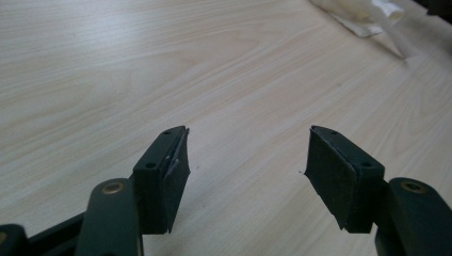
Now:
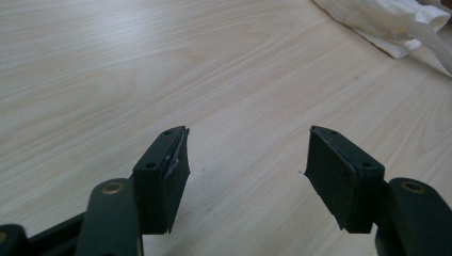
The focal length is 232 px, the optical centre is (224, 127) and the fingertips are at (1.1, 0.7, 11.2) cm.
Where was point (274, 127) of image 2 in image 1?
[265, 128]
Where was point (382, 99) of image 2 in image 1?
[362, 105]
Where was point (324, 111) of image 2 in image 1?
[310, 114]
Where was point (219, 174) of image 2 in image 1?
[213, 172]
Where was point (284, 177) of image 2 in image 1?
[273, 176]
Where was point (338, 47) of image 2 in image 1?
[323, 55]
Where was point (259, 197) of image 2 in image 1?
[252, 194]
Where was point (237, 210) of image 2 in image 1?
[232, 207]
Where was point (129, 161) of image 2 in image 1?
[125, 159]
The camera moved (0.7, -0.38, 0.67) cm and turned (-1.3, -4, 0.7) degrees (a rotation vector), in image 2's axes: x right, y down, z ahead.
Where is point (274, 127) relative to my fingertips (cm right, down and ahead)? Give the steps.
Same point in image 1: (265, 128)
Lens distortion: small
Corrected for the turn = (265, 128) rotated by (1.3, 4, -0.7) degrees = (282, 122)
Parallax in x = 282 - 274 = 8 px, too small to triangulate
Depth ~ 17.3 cm
Right of the camera = (x - centre x) * depth / focal length = (274 - 224) * 17.3 / 232 = 3.7 cm
Down from the camera = (y - centre y) * depth / focal length = (127 - 127) * 17.3 / 232 = 0.0 cm
From the fingertips = (right, down, depth) - fingertips = (3.7, 0.0, 17.3) - (1.1, 0.7, 11.2) = (2.6, -0.7, 6.1) cm
Would the fingertips close on that exact spot? no
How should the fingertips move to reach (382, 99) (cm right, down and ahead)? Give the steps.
Same point in image 1: (362, 105)
Lens distortion: small
Corrected for the turn = (362, 105) rotated by (1.3, 4, -0.7) degrees = (385, 97)
Parallax in x = 385 - 382 = 3 px, too small to triangulate
Depth ~ 21.4 cm
Right of the camera = (x - centre x) * depth / focal length = (382 - 224) * 21.4 / 232 = 14.6 cm
Down from the camera = (y - centre y) * depth / focal length = (99 - 127) * 21.4 / 232 = -2.6 cm
From the fingertips = (right, down, depth) - fingertips = (14.6, -2.6, 21.4) - (1.1, 0.7, 11.2) = (13.5, -3.3, 10.2) cm
Would the fingertips close on that exact spot? no
